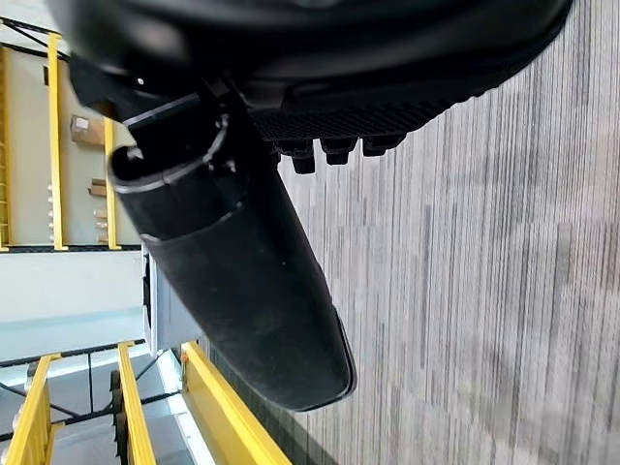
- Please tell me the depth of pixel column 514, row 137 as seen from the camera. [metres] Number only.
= 0.543
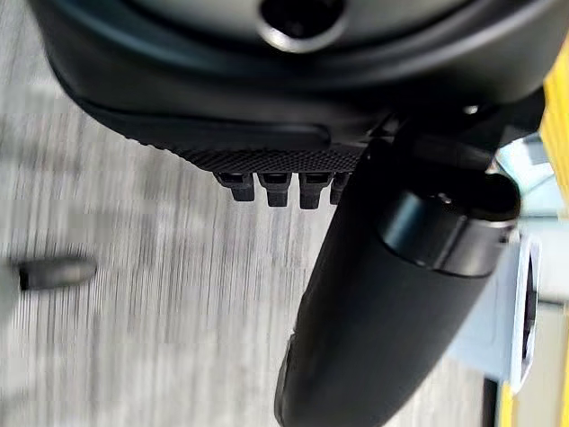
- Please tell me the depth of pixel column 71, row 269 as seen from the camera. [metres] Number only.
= 0.494
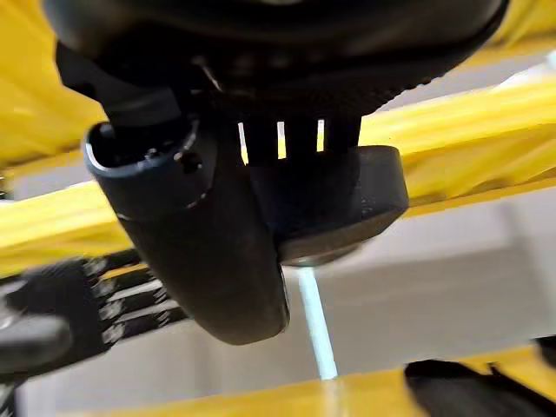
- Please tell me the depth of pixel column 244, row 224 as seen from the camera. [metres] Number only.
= 0.072
